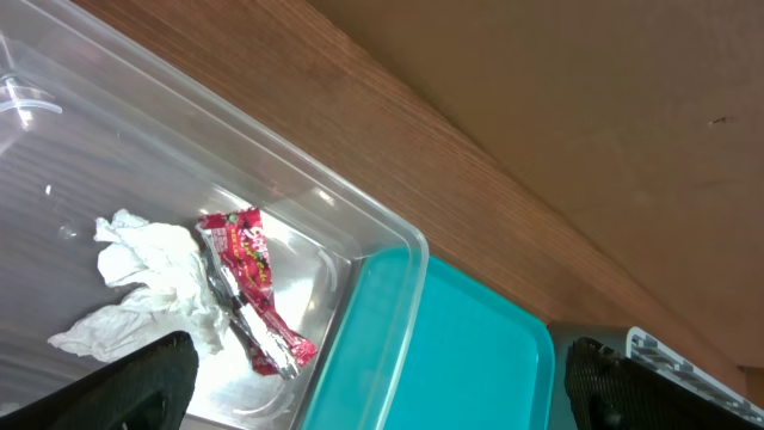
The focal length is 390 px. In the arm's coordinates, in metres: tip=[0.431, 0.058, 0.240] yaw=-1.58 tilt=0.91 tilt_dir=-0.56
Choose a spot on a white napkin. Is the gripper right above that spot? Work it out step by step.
White napkin: pixel (149, 257)
Going straight down, the gripper lands at: (204, 334)
Error right in the image ~ -0.041 m
Error up in the image ~ 0.052 m
Image right, in the arm's axes = (cos(yaw), sin(yaw)) = (cos(-1.58), sin(-1.58)) = (-0.009, -1.000)
Image up, in the arm's axes = (-sin(yaw), cos(yaw)) = (1.000, -0.009)
Move = error right * image right + error up * image up = -0.041 * (-0.009, -1.000) + 0.052 * (1.000, -0.009) = (0.052, 0.041) m
Goal = tip + move = (0.431, 0.058) + (0.052, 0.041) = (0.483, 0.099) m
Distance to move = sqrt(0.052**2 + 0.041**2) = 0.066 m
Lined up (within 0.02 m)? 0.066 >= 0.02, so no
